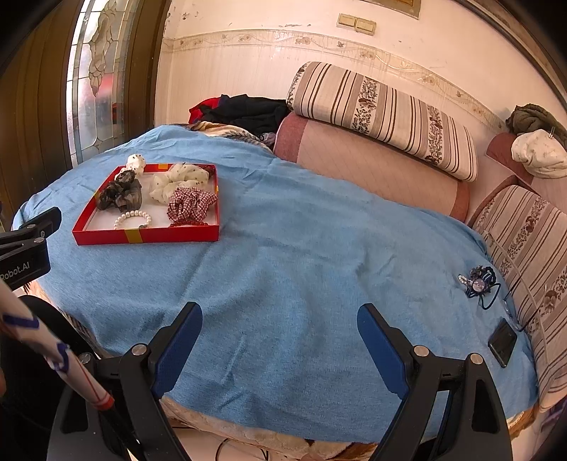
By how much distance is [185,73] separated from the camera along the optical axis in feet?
2.892

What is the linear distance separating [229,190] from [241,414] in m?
0.426

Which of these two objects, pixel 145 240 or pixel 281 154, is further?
pixel 281 154

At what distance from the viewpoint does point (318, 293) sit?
300mm

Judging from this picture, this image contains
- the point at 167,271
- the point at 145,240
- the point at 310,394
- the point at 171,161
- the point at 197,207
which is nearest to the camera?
the point at 310,394

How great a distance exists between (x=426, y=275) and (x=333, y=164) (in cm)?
48.7

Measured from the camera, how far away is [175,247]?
12.03 inches

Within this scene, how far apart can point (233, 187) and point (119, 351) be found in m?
0.407

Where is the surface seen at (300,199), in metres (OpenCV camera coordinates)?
(0.049, -0.108, 0.508)

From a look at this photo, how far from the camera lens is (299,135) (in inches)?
27.59

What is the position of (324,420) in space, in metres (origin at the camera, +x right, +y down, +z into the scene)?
(0.046, 0.179, 0.165)

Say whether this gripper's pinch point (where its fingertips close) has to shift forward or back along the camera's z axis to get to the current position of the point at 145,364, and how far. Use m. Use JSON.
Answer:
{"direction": "back", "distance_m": 0.069}

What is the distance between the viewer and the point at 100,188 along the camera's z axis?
0.331 m

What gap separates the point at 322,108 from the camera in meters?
0.601

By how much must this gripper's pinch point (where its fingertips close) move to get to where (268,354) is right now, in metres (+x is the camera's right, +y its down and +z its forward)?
(-0.013, 0.083, 0.087)

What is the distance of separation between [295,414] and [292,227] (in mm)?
318

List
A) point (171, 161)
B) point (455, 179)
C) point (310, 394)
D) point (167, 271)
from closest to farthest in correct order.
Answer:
1. point (310, 394)
2. point (167, 271)
3. point (171, 161)
4. point (455, 179)

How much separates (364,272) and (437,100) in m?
0.952

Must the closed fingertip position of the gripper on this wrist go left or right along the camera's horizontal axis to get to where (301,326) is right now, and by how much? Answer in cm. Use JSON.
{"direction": "right", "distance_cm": 2.4}

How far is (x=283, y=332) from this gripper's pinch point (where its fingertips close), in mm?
129

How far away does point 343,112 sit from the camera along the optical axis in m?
0.586

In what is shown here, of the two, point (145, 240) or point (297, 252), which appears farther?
point (297, 252)

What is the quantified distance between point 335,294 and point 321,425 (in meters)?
0.183

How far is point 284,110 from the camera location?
0.776 meters

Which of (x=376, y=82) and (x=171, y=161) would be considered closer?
(x=171, y=161)

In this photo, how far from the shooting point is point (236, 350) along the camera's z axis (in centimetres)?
21.2

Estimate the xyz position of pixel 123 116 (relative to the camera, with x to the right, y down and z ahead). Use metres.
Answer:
(-0.858, -0.702, 0.800)
